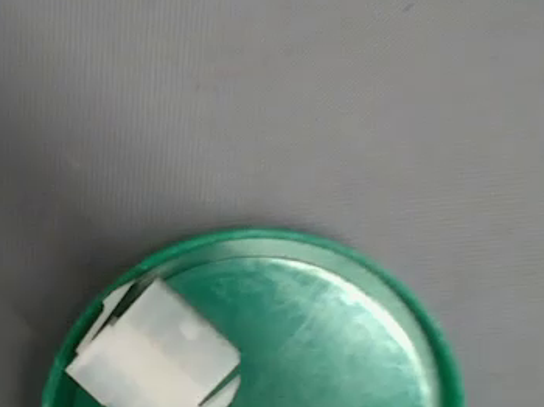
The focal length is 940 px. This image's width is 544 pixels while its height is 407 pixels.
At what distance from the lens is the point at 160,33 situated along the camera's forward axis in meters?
0.187

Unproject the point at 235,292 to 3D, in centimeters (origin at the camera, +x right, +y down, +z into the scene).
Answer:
(-0.8, 1.9, 19.5)

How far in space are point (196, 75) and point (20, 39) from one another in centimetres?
3.5

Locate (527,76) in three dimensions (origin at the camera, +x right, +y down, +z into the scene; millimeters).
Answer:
(50, -25, 196)

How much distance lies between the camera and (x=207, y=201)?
19.4 cm

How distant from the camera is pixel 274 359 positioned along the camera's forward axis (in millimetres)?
198

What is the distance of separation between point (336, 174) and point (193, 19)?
0.042 meters

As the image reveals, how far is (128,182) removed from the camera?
0.191 metres

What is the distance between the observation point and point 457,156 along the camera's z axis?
0.197 meters

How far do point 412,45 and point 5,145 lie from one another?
8.3cm

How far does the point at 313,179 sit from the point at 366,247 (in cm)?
1.8

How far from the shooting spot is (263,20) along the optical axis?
189 millimetres

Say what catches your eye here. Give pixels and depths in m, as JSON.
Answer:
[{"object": "terminal", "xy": [157, 362], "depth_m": 0.193}, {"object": "lid", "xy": [347, 359], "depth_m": 0.200}]

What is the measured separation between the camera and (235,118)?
0.628 ft

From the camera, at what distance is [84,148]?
18.9cm
